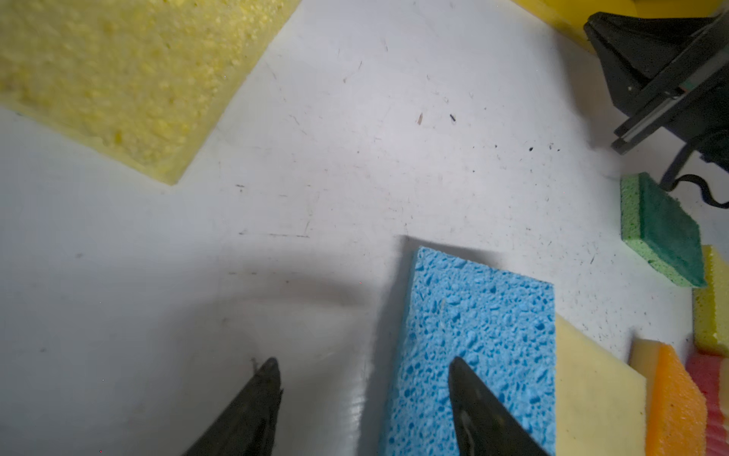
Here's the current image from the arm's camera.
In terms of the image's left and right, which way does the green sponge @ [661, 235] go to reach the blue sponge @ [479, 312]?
Left
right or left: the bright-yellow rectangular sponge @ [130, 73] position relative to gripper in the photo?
Left
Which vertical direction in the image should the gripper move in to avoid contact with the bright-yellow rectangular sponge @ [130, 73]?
Down
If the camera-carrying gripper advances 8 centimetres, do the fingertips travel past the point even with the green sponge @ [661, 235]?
Nope
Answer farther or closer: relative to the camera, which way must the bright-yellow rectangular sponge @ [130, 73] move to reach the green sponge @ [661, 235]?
Farther
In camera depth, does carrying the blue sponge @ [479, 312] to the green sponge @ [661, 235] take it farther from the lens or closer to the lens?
Farther
